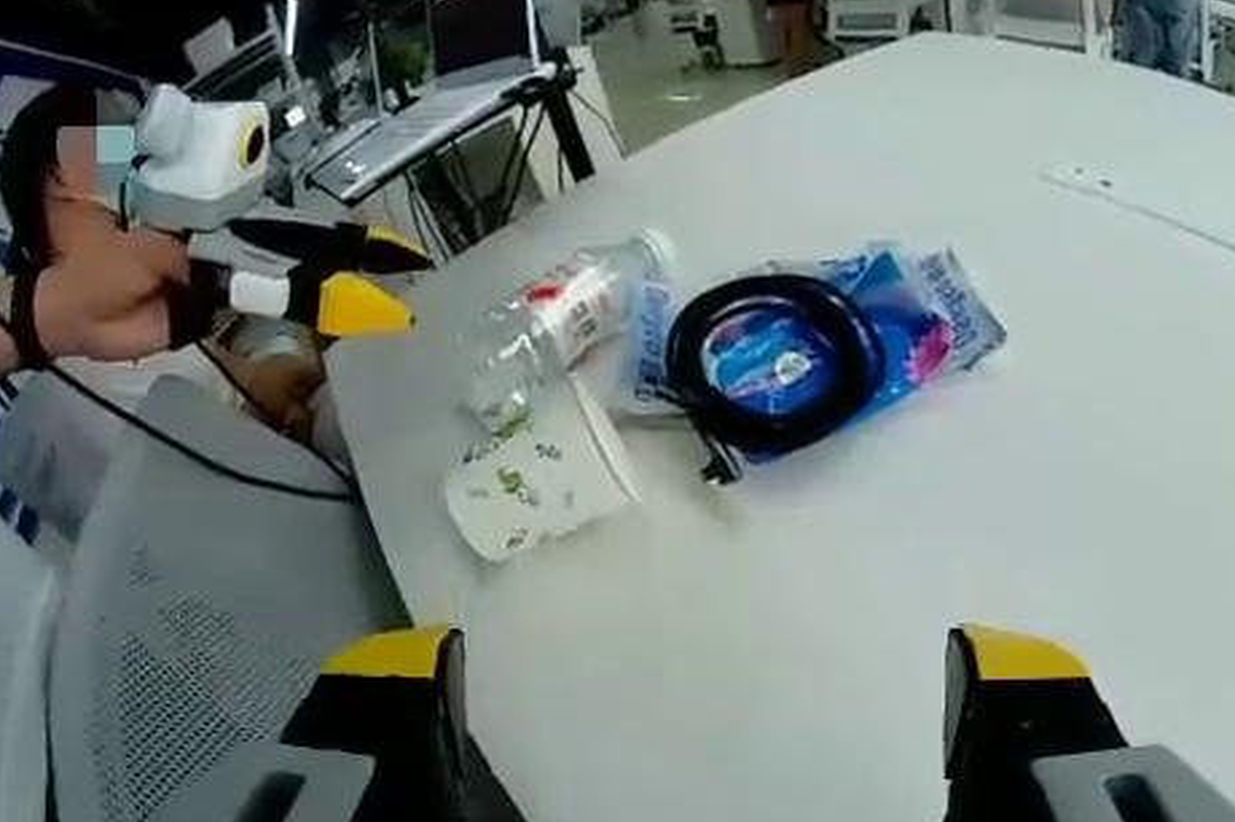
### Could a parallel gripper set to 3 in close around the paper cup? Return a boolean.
true

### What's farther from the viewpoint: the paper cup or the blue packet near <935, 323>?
the blue packet

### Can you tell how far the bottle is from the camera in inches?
13.3 in

